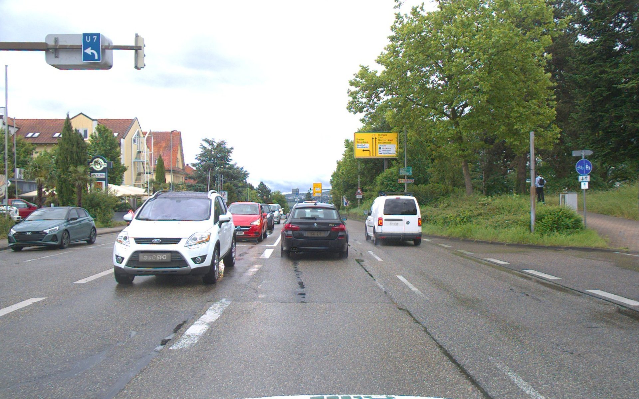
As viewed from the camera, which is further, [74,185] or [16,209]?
[74,185]

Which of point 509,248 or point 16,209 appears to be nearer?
point 509,248

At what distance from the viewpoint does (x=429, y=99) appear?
28528 mm

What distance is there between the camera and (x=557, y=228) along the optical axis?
66.7 feet

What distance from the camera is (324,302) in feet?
27.2

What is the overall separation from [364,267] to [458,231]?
11.9 m

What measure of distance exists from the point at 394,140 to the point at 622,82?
16.4m

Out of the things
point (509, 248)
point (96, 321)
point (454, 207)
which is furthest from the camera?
point (454, 207)

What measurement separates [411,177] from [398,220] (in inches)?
753

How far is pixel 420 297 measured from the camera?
8.62 meters

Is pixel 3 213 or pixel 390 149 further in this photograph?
pixel 390 149

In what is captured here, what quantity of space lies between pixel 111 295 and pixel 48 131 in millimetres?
79444

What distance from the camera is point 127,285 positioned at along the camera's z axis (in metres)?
9.55

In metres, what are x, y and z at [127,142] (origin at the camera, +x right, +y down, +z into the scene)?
(-28.34, -7.32, 77.40)

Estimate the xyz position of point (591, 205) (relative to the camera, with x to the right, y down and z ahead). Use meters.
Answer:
(14.97, 0.51, 30.10)

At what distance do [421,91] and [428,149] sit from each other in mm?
7881

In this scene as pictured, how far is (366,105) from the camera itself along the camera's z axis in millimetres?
32136

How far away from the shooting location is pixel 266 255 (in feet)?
50.2

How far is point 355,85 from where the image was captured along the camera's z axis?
31481 millimetres

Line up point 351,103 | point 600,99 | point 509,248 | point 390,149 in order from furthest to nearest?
point 390,149, point 600,99, point 351,103, point 509,248

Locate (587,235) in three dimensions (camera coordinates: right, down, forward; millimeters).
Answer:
(9476, 1357, 19362)

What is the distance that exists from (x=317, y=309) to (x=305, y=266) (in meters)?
5.17

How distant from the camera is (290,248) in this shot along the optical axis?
44.5ft
